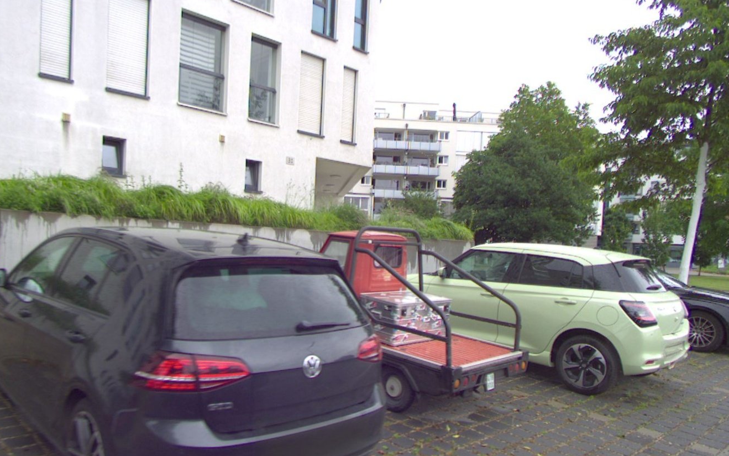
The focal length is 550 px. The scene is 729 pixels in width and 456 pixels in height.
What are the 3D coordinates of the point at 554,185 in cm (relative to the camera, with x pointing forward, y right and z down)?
(4313, 1392, -296)

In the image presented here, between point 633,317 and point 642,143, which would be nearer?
point 633,317

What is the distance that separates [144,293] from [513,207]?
142 ft

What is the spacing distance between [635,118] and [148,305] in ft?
43.6

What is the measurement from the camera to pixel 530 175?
4467 cm

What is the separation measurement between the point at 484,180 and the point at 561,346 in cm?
4202

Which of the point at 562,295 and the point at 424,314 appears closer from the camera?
the point at 424,314

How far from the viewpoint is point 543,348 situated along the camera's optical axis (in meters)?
6.36

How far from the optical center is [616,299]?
5.96 meters

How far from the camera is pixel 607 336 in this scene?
599 cm

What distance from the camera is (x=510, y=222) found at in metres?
48.1

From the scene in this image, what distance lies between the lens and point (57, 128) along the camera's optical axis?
1117 centimetres

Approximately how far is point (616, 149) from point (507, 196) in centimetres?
2979

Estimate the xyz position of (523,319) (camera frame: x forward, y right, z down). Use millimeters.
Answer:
(5276, 1456, 828)

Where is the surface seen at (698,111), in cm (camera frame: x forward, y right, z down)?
(1256, 688, -230)

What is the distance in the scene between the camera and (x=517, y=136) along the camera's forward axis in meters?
49.4

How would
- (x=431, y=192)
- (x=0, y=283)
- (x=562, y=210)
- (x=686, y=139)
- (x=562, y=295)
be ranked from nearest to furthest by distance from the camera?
(x=0, y=283) → (x=562, y=295) → (x=686, y=139) → (x=562, y=210) → (x=431, y=192)

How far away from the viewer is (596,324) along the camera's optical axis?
598 centimetres

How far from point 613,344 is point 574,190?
39.5 m

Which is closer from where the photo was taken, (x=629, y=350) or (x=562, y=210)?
(x=629, y=350)

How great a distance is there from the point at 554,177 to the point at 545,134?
6369 millimetres

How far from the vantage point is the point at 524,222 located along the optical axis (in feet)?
146

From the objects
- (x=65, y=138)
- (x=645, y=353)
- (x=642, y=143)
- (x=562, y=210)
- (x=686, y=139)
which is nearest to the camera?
(x=645, y=353)
